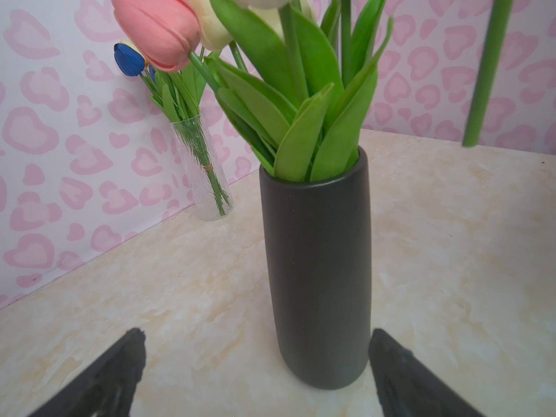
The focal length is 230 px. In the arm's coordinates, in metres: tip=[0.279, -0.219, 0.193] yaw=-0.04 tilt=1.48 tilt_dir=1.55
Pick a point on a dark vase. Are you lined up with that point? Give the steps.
Dark vase: pixel (319, 270)
Going straight down, the gripper lands: below the image
Gap right in the image ≈ 0.040 m
Gap up in the image ≈ 0.057 m
Image right, in the arm's axes = (cos(yaw), sin(yaw)) = (cos(-0.04), sin(-0.04)) = (0.999, -0.040)
Image up, in the arm's axes = (-sin(yaw), cos(yaw)) = (0.040, 0.999)
Move = gap right × image right + gap up × image up = 0.040 × (0.999, -0.040) + 0.057 × (0.040, 0.999) = (0.042, 0.055) m
Target = tip + move = (0.279, -0.219) + (0.042, 0.055) = (0.321, -0.164) m
Distance to move = √(0.042² + 0.055²) = 0.069 m
Lined up (within 0.02 m)? 0.069 ≥ 0.02, so no
